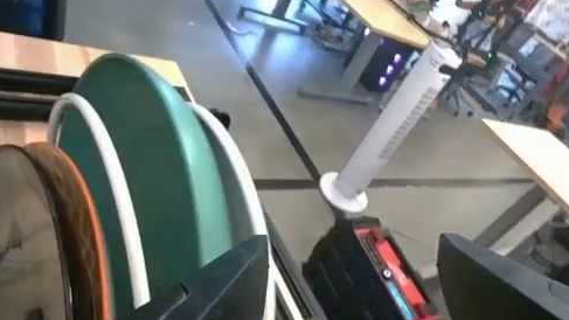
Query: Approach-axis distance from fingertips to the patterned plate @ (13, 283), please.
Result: 8.2 cm more.
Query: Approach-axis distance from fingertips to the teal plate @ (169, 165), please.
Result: 6.3 cm more.
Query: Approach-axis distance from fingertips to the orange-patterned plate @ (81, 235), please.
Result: 5.6 cm more.
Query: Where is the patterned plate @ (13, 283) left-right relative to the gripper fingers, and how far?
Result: 18.8 cm left, roughly.
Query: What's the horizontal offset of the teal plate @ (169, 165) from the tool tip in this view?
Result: It comes to 8.1 cm left.
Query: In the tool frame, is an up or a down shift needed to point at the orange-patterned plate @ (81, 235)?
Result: Shift down.
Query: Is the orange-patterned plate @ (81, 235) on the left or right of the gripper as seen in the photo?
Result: Left for the orange-patterned plate @ (81, 235).
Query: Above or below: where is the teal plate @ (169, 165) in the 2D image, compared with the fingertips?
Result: The teal plate @ (169, 165) appears above the fingertips in the 2D image.
